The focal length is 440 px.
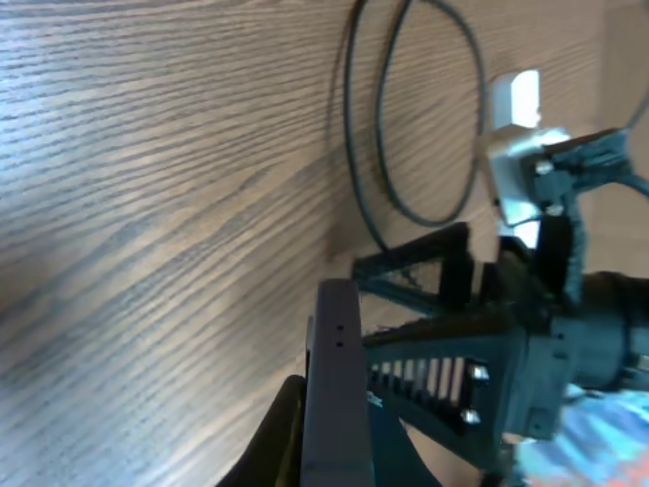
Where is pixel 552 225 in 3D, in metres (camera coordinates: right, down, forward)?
(0.103, -0.008, 0.194)

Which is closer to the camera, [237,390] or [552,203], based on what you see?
[552,203]

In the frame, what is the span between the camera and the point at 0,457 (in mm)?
175

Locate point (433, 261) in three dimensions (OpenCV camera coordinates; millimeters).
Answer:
(68, 11, 272)

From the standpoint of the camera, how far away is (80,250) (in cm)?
18.4

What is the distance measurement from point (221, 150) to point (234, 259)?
0.06 metres

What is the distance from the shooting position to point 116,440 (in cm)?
20.8

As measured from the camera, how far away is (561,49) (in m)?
0.54

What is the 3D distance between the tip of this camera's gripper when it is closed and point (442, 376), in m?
0.10

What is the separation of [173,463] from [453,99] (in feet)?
1.11

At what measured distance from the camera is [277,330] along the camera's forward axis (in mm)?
270

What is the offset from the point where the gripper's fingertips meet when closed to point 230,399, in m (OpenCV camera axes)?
(-0.056, 0.055, 0.157)

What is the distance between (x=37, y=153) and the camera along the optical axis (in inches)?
6.63

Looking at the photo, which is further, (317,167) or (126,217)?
(317,167)

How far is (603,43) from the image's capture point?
2.198 ft

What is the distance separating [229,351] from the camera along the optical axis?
0.25 m

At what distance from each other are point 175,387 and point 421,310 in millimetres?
154

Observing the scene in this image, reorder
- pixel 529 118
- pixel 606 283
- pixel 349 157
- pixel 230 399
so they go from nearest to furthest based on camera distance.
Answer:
pixel 606 283 → pixel 230 399 → pixel 349 157 → pixel 529 118

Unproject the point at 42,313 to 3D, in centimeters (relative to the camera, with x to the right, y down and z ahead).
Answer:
(-11.2, 2.8, 17.8)

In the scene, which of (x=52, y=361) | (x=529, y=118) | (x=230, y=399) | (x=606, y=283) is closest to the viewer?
(x=52, y=361)

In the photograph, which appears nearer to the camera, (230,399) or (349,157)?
(230,399)

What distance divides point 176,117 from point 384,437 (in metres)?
0.18

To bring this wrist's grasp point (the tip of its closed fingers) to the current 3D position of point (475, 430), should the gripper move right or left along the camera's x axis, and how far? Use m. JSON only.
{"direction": "right", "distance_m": 0.058}

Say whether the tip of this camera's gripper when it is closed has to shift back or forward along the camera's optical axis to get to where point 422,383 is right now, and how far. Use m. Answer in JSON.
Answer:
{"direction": "forward", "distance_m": 0.090}

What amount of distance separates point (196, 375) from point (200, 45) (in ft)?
0.54

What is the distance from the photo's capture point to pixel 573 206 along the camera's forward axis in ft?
0.61

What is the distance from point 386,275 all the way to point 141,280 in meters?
0.14
